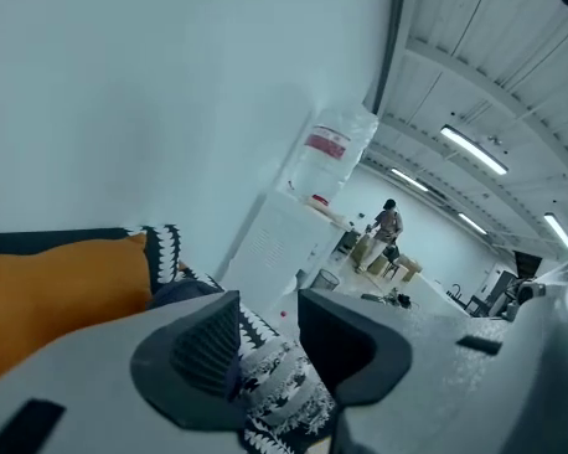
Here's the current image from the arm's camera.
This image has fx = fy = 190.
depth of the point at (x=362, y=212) 5.51 m
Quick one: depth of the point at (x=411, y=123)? 2.88 m
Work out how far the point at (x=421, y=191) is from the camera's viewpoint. 5.01 m
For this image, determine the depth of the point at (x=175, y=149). 0.34 m
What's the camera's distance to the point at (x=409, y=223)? 5.25 m
